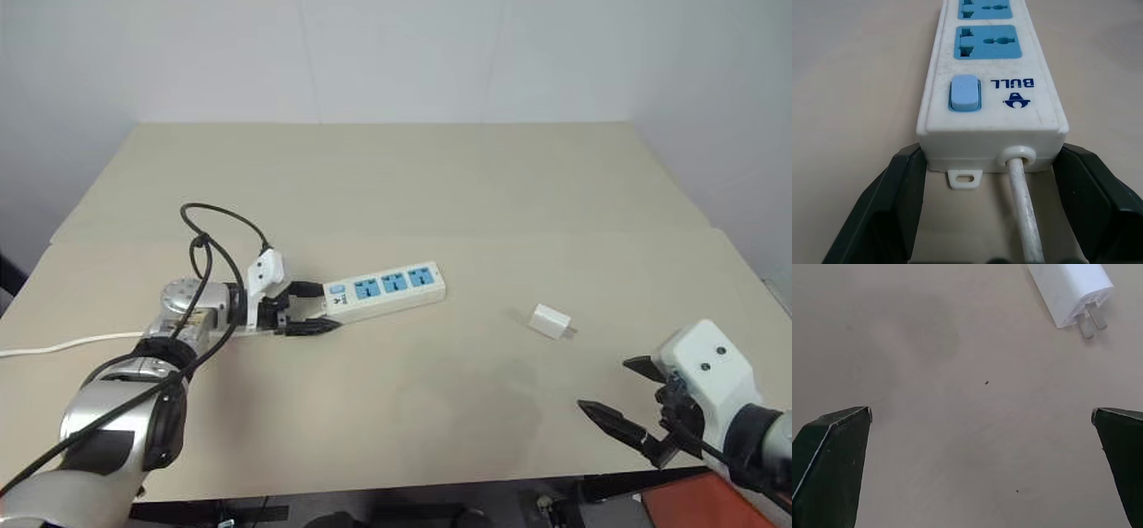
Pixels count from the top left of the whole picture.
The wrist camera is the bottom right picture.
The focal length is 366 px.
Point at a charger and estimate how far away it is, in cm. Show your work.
Pixel: (1069, 273)
Opposite edges: (1042, 297), (1101, 267)
Size in the image = √((1101 - 1042)² + (297 - 267)²) = 66 px
Real size ≈ 3.3 cm
Distance from the camera = focal length · real size / size in the image = 366 · 3.3 / 66 = 18.3 cm
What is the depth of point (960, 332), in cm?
19.1
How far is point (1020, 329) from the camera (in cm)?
19.6
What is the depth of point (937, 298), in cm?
19.7
